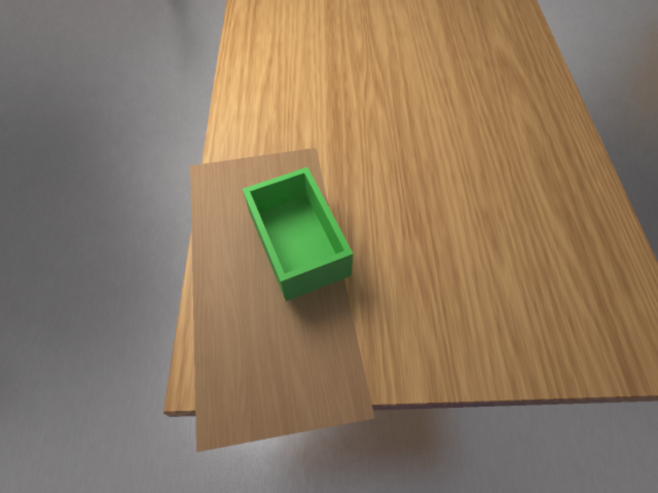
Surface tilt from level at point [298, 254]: 0 deg
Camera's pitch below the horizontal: 60 deg
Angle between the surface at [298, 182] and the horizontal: 90 deg
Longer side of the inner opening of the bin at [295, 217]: 0.143 metres
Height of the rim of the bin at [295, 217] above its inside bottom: 0.055 metres
